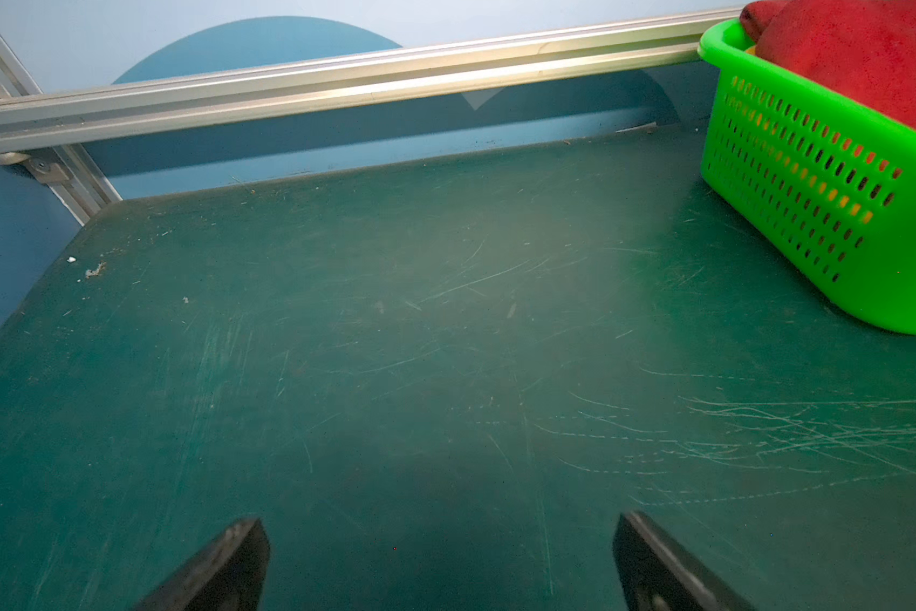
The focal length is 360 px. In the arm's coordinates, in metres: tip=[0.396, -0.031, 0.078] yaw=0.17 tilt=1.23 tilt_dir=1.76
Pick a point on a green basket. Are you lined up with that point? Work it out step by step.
Green basket: at (845, 184)
Spot straight below the gripper: (457, 558)
Offset right in the image ≈ 0.206 m
Offset up in the image ≈ 0.136 m
Image right, in the arm's axes = (cos(yaw), sin(yaw)) = (cos(0.17), sin(0.17)) = (0.986, 0.169)
Image up, in the arm's axes = (-sin(yaw), cos(yaw)) = (-0.169, 0.986)
Move = offset right × image right + offset up × image up = 0.206 × (0.986, 0.169) + 0.136 × (-0.169, 0.986) = (0.180, 0.169) m
New position = tip + move = (0.396, -0.031) + (0.180, 0.169) = (0.576, 0.138) m
Length of the move = √(0.180² + 0.169²) = 0.247 m
Lined up (within 0.02 m)? 0.247 ≥ 0.02, so no
